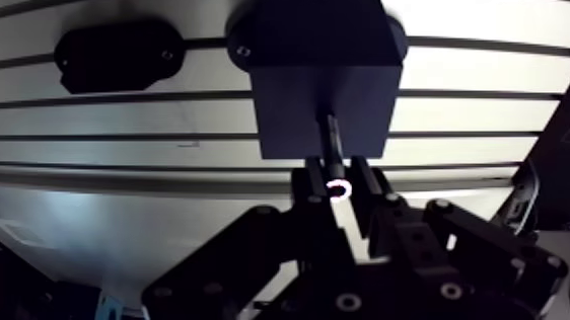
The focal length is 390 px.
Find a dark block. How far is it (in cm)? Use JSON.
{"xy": [317, 43], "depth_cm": 19.1}
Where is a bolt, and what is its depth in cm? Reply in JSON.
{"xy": [449, 290], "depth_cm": 8.0}
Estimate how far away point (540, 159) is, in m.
1.890
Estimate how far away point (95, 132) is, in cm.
34.2
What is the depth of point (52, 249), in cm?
57.7
